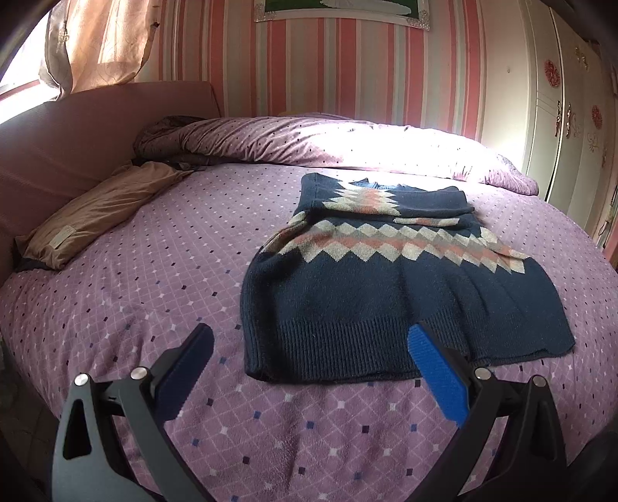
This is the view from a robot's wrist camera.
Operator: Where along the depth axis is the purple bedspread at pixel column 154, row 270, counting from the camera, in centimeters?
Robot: roughly 33.8 centimeters
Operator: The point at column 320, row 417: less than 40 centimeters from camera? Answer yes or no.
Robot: yes
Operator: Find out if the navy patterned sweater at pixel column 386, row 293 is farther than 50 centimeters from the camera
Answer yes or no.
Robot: no
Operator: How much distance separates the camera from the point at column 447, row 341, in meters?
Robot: roughly 0.223 meters
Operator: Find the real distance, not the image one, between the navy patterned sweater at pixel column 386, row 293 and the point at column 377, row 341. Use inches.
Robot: roughly 2.9 inches
